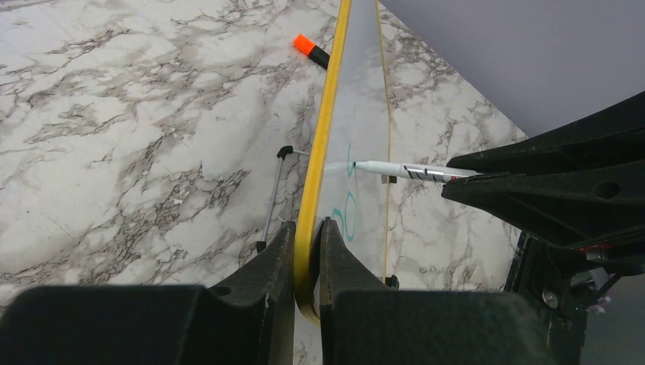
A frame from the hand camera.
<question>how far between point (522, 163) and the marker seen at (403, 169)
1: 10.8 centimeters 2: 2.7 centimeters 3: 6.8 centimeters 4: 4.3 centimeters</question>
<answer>3</answer>
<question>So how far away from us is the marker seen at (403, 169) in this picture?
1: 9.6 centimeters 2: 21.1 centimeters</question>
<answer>2</answer>
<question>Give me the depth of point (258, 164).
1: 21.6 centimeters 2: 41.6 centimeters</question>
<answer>2</answer>
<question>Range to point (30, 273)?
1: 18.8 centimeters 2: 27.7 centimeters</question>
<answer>2</answer>
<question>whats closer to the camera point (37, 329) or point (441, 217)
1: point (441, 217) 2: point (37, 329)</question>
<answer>2</answer>
